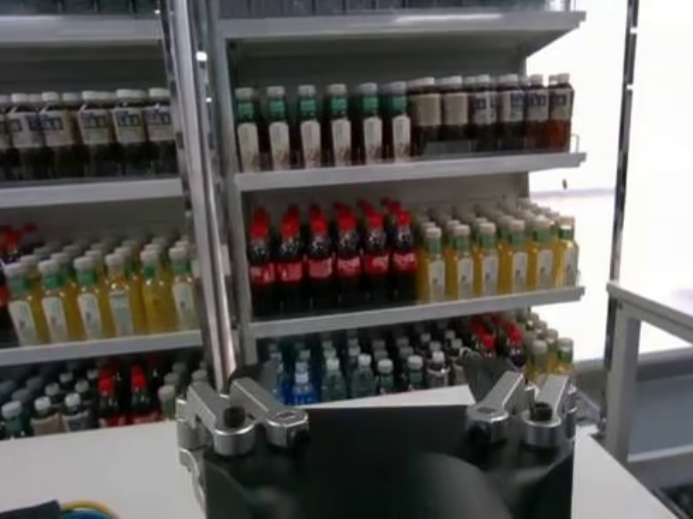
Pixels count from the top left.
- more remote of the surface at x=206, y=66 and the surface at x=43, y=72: the surface at x=43, y=72
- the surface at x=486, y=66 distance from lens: 1.45 m
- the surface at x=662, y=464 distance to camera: 1.17 m
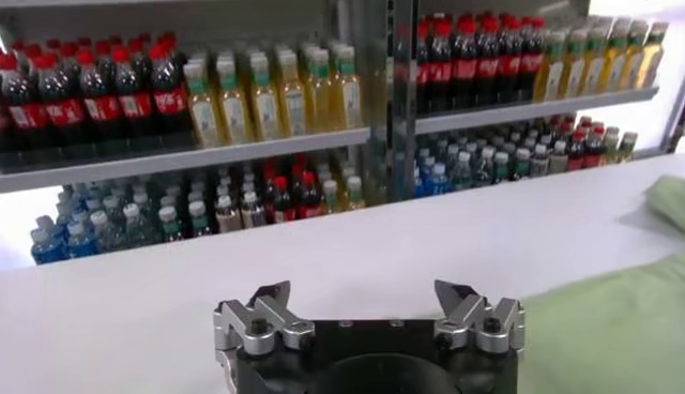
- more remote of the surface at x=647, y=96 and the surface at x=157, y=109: the surface at x=647, y=96
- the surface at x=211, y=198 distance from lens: 1.03 m
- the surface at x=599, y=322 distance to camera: 0.27 m
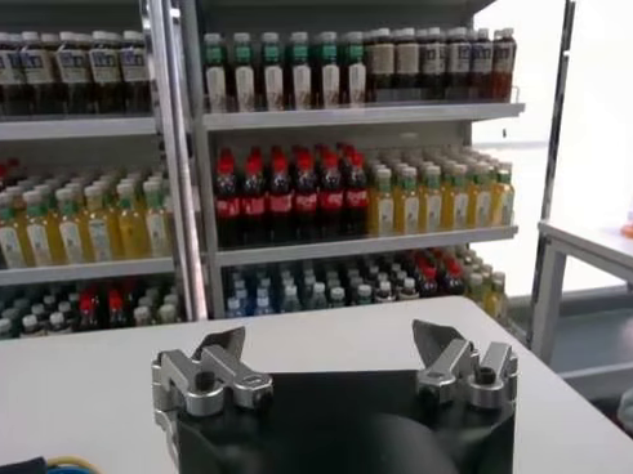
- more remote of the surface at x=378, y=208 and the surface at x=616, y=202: the surface at x=616, y=202
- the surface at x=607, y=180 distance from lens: 1.95 m
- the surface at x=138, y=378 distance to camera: 0.50 m
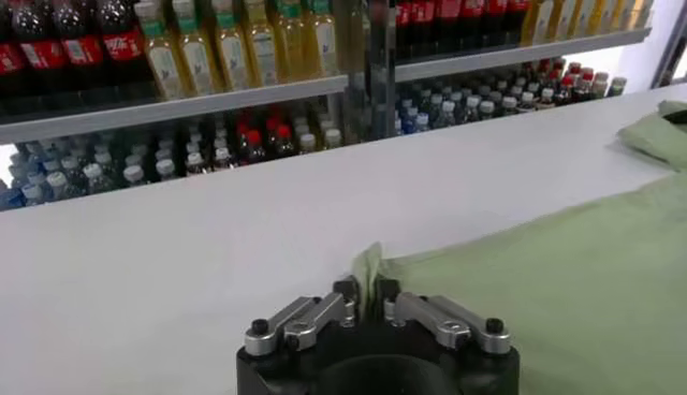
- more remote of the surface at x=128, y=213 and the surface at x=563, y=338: the surface at x=128, y=213
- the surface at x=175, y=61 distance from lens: 0.76 m
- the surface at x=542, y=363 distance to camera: 0.22 m
